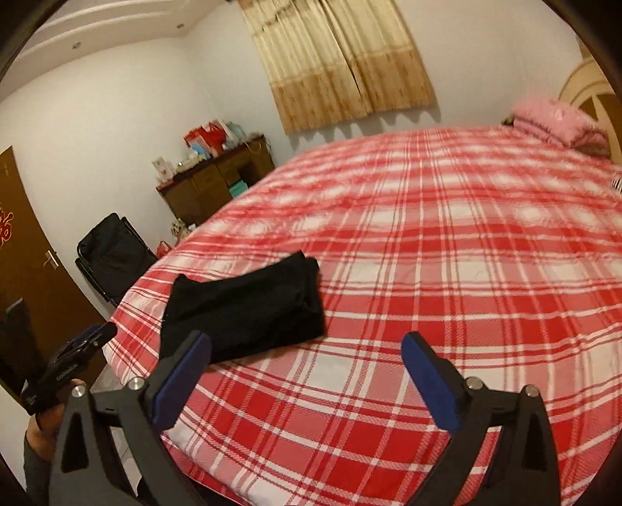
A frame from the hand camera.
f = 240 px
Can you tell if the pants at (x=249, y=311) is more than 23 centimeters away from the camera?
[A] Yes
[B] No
A

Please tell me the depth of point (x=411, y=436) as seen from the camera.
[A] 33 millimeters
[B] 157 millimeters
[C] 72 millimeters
B

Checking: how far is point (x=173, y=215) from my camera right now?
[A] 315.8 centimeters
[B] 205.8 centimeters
B

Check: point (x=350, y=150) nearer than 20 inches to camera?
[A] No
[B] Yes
A

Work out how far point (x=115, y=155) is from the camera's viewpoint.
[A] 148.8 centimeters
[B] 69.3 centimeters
A

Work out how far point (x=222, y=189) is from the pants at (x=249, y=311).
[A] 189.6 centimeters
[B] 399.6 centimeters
A

